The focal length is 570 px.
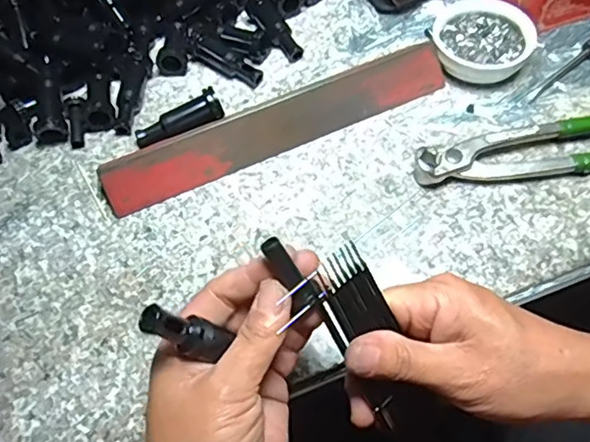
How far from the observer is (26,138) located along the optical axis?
42.9 centimetres

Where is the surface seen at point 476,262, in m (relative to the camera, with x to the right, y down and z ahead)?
(0.114, 0.026, 0.364)

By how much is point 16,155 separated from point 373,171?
268 mm

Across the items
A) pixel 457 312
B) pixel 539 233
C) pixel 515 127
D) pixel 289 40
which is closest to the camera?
pixel 457 312

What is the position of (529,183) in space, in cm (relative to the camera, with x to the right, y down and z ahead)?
(15.8, -2.6, 39.0)

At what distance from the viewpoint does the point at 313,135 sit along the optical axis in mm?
420

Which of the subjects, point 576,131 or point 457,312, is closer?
point 457,312

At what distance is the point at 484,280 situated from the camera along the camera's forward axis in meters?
0.359

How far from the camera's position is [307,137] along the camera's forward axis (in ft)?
1.372

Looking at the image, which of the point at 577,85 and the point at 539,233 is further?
the point at 577,85

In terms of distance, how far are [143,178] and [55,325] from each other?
0.365 ft

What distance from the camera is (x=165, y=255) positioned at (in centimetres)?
37.6

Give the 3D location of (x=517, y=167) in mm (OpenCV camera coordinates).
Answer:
(152, -37, 393)

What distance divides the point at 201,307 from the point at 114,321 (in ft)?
0.358

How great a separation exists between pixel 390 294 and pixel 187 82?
260 millimetres

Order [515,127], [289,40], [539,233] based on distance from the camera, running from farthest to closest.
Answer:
[289,40] → [515,127] → [539,233]

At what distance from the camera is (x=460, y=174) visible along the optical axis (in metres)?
0.387

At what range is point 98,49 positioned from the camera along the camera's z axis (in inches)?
17.12

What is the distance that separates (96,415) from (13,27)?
321mm

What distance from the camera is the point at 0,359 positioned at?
346 millimetres

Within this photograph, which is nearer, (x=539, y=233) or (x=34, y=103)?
(x=539, y=233)

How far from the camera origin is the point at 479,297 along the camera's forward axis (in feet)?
0.902

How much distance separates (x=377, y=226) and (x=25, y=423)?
0.795 ft
